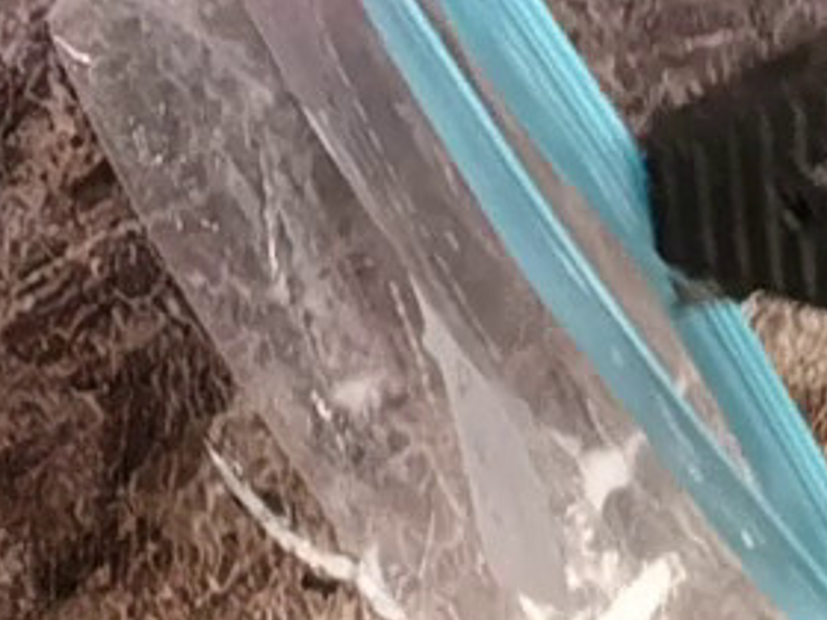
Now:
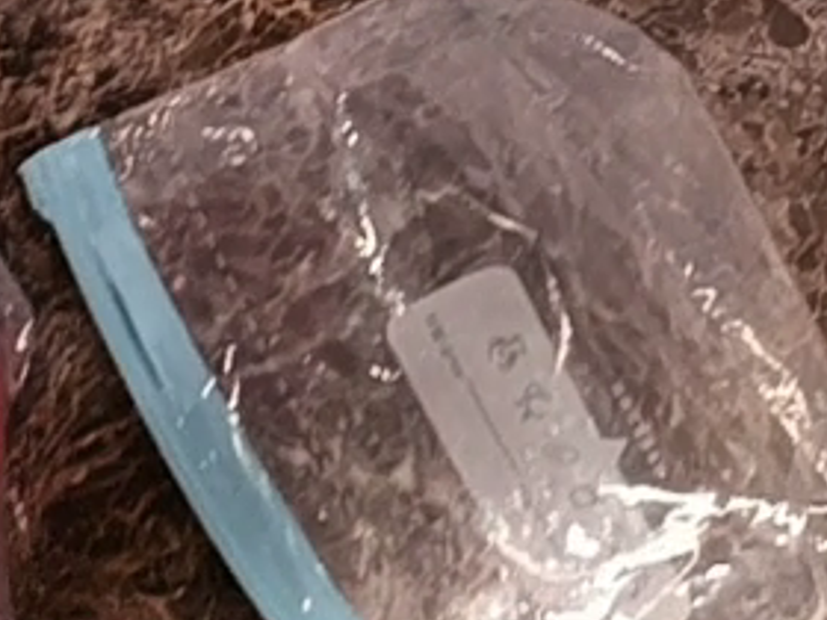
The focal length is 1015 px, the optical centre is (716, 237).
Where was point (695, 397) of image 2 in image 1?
hidden
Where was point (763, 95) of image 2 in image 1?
out of view
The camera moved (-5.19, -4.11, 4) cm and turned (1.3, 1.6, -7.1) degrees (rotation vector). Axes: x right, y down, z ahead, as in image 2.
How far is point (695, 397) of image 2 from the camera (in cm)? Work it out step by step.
Same point in image 1: hidden, so can't triangulate
Depth by eye ≈ 23.0 cm
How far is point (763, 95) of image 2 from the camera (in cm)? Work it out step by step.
Same point in image 1: out of view, so can't triangulate
Depth by eye ≈ 26.8 cm
